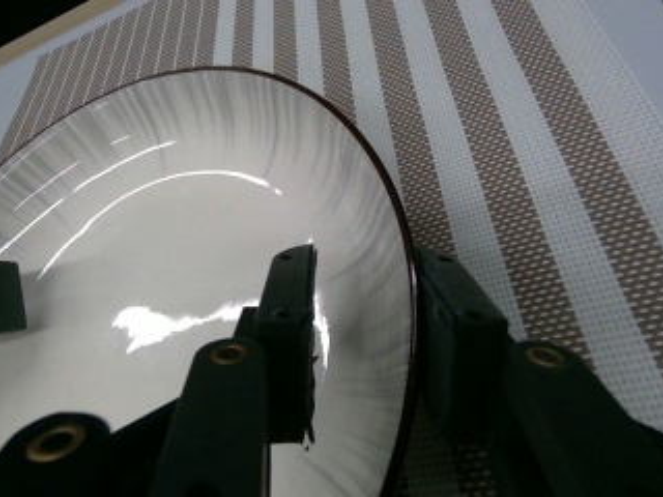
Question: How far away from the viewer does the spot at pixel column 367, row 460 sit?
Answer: around 8.3 cm

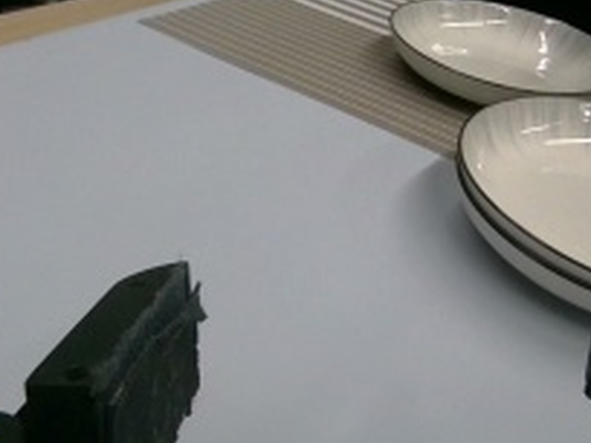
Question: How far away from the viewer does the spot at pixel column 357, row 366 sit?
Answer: around 24.6 cm

